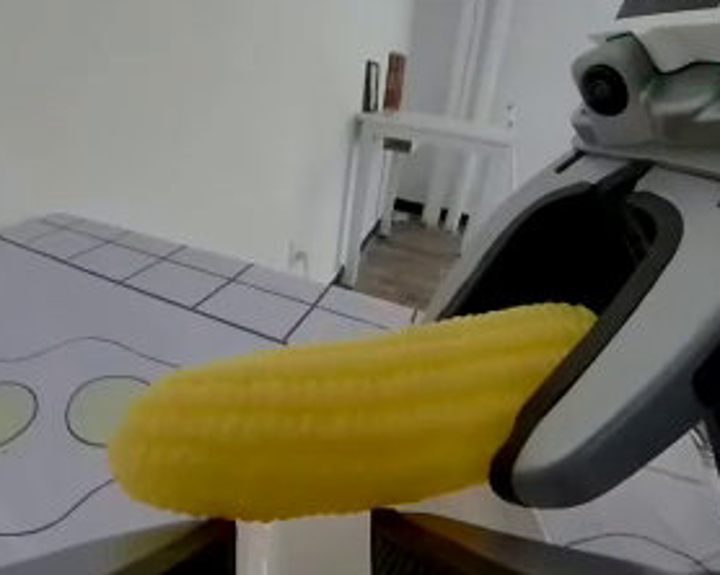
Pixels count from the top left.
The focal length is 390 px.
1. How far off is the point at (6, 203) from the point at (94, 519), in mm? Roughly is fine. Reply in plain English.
Best guess: 350 millimetres.
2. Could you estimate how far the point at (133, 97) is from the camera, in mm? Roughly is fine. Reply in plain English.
Around 420 millimetres.
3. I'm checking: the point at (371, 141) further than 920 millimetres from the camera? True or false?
True.
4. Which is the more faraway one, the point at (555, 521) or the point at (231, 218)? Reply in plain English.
The point at (231, 218) is the farther one.
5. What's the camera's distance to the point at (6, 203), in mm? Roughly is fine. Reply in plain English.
288 millimetres.
